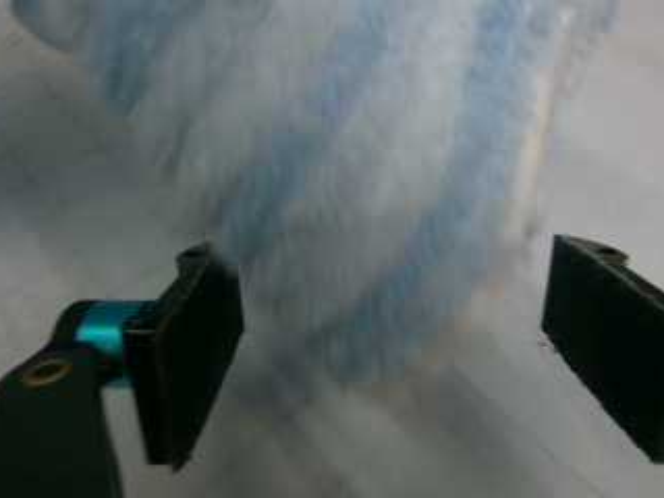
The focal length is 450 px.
**How far from the camera would you say the surface at (x=455, y=362) is? No need to be exact.**
The surface at (x=455, y=362) sits about 11 cm away.

**does the camera sit more than 5 cm from the surface at (x=426, y=455)
(yes/no)**
yes

**distance from camera to the surface at (x=79, y=335)? No need to be exact.**
7 cm.

**Can you tell if the surface at (x=225, y=316) is closer to the camera than the surface at (x=106, y=287)? (yes/no)**
yes

**Going by depth from the camera, is the surface at (x=241, y=391) the nearer one relative to the surface at (x=142, y=306)? (yes/no)**
no

**how far between the surface at (x=455, y=362) and the surface at (x=79, y=335)
No need to be exact.**
It's about 8 cm.

